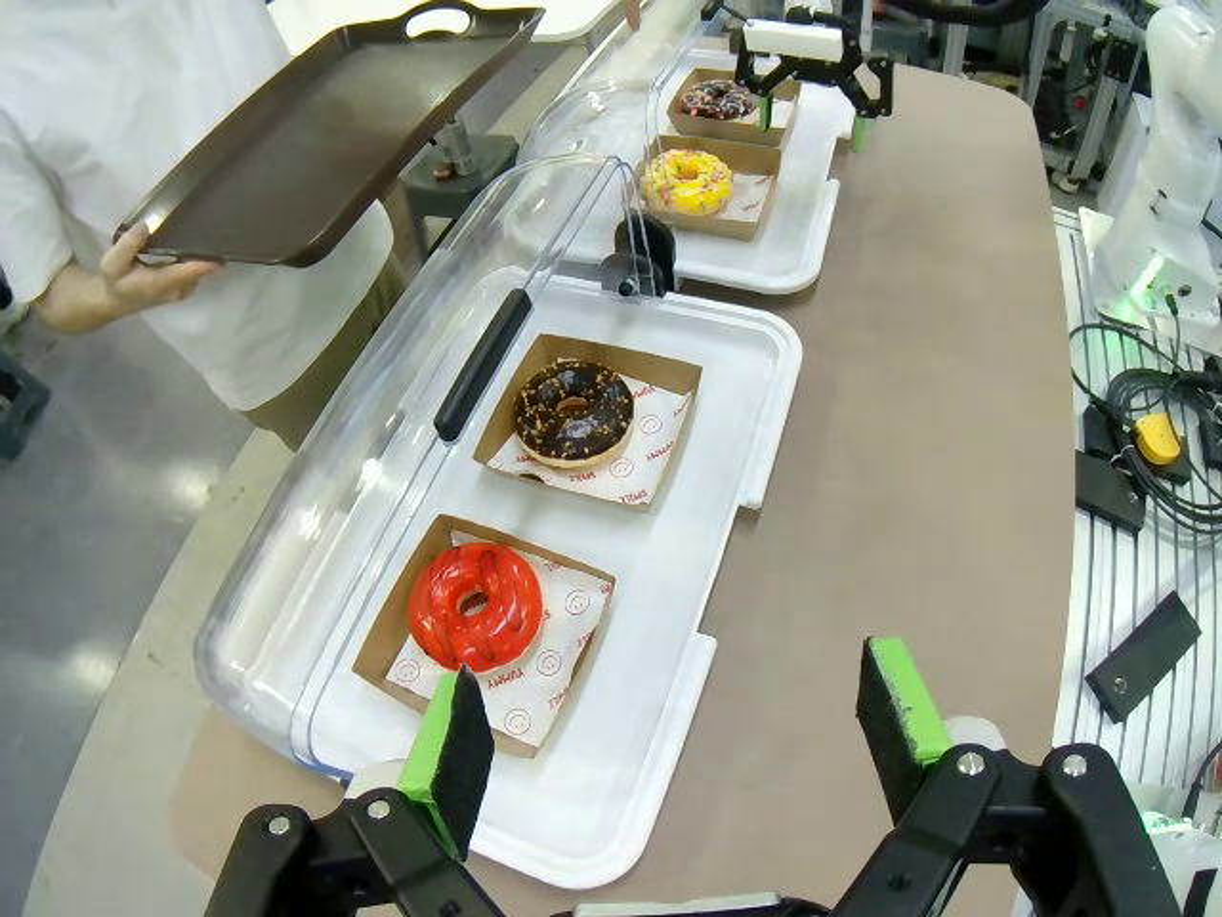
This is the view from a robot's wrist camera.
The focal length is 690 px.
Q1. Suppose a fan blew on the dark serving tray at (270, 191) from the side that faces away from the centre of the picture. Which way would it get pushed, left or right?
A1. right

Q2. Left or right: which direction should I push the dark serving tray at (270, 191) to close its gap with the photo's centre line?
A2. right

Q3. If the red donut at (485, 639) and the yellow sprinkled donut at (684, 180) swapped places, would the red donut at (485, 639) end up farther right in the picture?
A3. yes

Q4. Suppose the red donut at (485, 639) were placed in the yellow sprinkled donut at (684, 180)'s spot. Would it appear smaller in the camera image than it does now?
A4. yes

